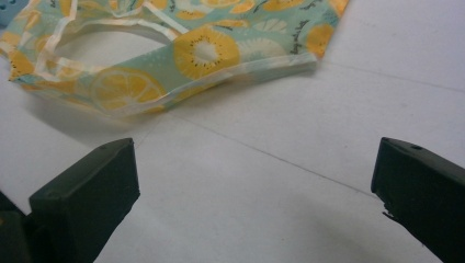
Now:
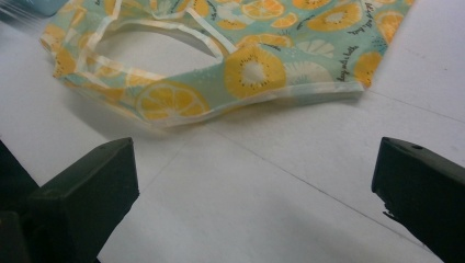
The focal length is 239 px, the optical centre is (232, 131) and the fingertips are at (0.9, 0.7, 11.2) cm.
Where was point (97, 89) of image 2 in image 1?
[49, 84]
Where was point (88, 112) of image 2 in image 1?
[51, 114]
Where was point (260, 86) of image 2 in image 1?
[214, 64]
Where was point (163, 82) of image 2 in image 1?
[114, 69]
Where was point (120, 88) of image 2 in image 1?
[71, 79]
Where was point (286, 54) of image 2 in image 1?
[239, 33]
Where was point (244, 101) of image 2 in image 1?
[199, 81]
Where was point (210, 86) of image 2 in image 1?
[161, 68]
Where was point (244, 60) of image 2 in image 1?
[194, 41]
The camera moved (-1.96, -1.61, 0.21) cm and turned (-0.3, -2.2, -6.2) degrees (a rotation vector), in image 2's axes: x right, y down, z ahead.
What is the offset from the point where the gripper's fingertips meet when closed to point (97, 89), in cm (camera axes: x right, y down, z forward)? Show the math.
In image 1: (49, 84)
Lens distortion: small
Corrected for the turn = (49, 84) rotated by (0.3, 2.2, 6.2) degrees = (69, 66)
Shift in x = 69 − 97 = -28 px
Pixels from centre = 69 − 232 = -163 px
Depth = (focal length × move right − pixels from centre × move ahead) ÷ shift = (239 × (-1.96) − (-163) × 0.21) ÷ (-28) = (-468.44 − (-34.23)) ÷ (-28) = -434.21 ÷ (-28) = 15.5 cm
Right of the camera = (x − centre x) × depth ÷ focal length = (97 − 232) × 15.5 ÷ 239 = -8.8 cm
Down from the camera = (y − centre y) × depth ÷ focal length = (89 − 131) × 15.5 ÷ 239 = -2.7 cm
Offset = (right, down, depth) − fingertips = (-8.8, -2.7, 15.5) − (0.9, 0.7, 11.2) = (-9.7, -3.4, 4.3) cm
Between the fingers? no
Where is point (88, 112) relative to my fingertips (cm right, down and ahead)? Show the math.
In image 1: (51, 114)
Lens distortion: small
Corrected for the turn = (51, 114) rotated by (0.3, 2.2, 6.2) degrees = (68, 95)
Shift in x = 68 − 88 = -20 px
Pixels from centre = 68 − 232 = -164 px
Depth = (focal length × move right − pixels from centre × move ahead) ÷ shift = (239 × (-1.96) − (-164) × 0.21) ÷ (-20) = (-468.44 − (-34.44)) ÷ (-20) = -434 ÷ (-20) = 21.7 cm
Right of the camera = (x − centre x) × depth ÷ focal length = (88 − 232) × 21.7 ÷ 239 = -13.1 cm
Down from the camera = (y − centre y) × depth ÷ focal length = (112 − 131) × 21.7 ÷ 239 = -1.7 cm
Offset = (right, down, depth) − fingertips = (-13.1, -1.7, 21.7) − (0.9, 0.7, 11.2) = (-14.0, -2.4, 10.5) cm
Between the fingers? no
